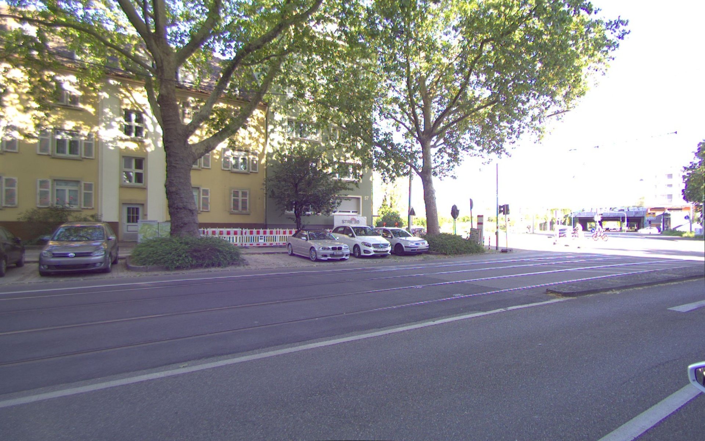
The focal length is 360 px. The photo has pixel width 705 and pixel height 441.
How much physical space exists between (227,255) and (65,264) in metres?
4.74

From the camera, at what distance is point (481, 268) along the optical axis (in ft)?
39.1

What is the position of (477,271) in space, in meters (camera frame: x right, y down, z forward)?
(3.73, 1.42, 11.00)

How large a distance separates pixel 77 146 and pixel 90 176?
1.86 metres

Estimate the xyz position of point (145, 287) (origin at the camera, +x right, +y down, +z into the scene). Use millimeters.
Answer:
(-4618, 1359, 7944)

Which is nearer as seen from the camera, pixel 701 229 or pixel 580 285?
pixel 580 285

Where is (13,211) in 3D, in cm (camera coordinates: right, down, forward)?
(-1909, -61, 2022)

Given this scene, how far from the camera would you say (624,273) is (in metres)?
9.83

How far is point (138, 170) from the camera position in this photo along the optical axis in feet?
85.6

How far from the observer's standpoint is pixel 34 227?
18814 millimetres

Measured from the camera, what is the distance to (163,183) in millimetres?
14019

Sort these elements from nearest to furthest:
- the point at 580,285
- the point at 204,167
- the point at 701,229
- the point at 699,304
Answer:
the point at 699,304, the point at 580,285, the point at 204,167, the point at 701,229

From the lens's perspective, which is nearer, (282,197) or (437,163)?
(437,163)

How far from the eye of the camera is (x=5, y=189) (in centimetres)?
1997

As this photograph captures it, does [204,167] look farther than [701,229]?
No

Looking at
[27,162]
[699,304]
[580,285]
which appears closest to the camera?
[699,304]

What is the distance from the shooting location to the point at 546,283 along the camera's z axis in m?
8.20

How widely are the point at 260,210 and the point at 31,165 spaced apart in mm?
13494

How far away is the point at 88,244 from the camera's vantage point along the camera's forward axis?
36.4 ft

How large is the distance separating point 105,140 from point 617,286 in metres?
26.4

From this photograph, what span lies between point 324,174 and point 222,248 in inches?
490

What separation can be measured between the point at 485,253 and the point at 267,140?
14716mm

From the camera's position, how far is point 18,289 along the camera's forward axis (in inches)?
304
